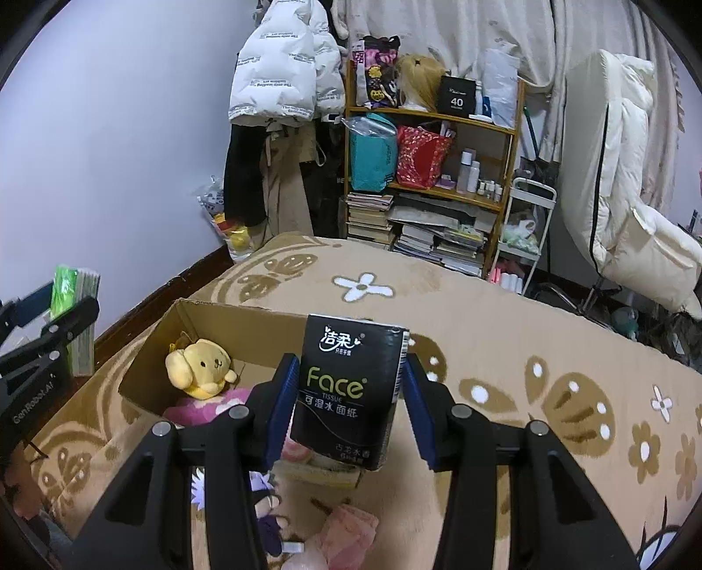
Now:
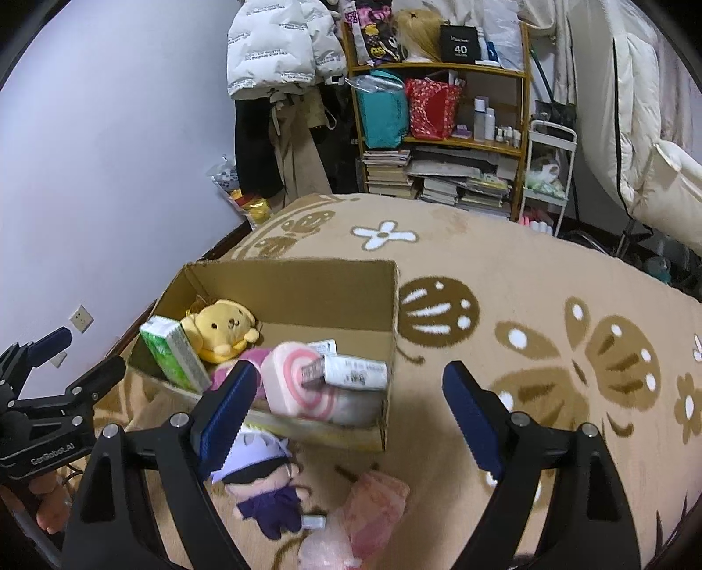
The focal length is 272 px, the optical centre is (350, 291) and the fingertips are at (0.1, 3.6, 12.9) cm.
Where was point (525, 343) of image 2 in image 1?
[486, 398]
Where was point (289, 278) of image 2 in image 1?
[276, 327]
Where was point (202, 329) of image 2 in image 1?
[193, 366]
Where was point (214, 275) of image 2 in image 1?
[204, 315]
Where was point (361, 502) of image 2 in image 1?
[336, 530]
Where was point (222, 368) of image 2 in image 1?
[208, 403]
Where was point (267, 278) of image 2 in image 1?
[256, 325]
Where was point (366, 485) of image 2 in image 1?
[340, 516]
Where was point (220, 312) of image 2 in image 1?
[206, 352]
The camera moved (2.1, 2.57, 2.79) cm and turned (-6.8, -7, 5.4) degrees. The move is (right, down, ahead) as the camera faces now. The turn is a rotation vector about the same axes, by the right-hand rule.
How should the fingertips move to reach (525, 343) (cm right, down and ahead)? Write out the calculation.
In image 1: (486, 398)
Lens distortion: too large to triangulate
Estimated depth ≈ 27.1 cm
Right of the camera ≈ 21.1 cm
Down from the camera ≈ 6.2 cm
From the fingertips = (right, down, depth) − fingertips = (21.1, 6.2, 27.1) − (0.1, 3.6, 12.9) = (21.0, 2.6, 14.2) cm
Is that point where the fingertips would close? no
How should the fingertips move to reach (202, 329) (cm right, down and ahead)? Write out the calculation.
In image 1: (193, 366)
Lens distortion: too large to triangulate
Estimated depth ≈ 25.1 cm
Right of the camera ≈ -15.3 cm
Down from the camera ≈ 4.0 cm
From the fingertips = (right, down, depth) − fingertips = (-15.3, 4.0, 25.1) − (0.1, 3.6, 12.9) = (-15.4, 0.4, 12.2) cm
Is that point where the fingertips would close? no
